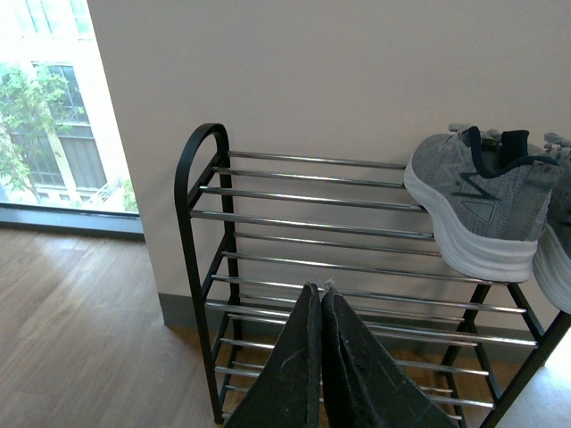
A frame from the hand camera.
Not the pixel distance, the real one: how far is point (516, 38) from the shoe at (477, 191), in cm? Format: JSON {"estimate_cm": 27.7}
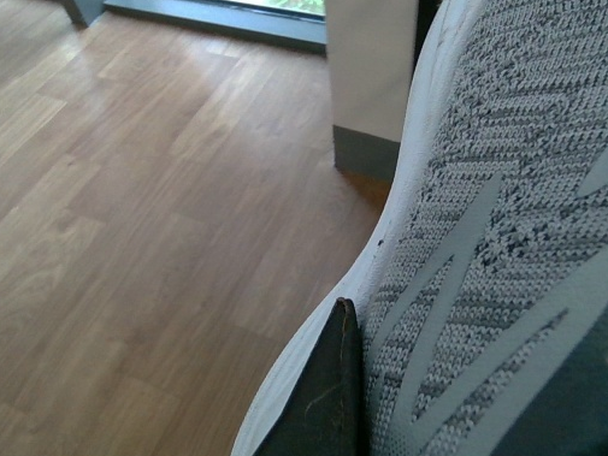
Not the pixel distance, the real one: how far is point (52, 319) from point (13, 171), in cm? Format: JSON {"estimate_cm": 38.8}
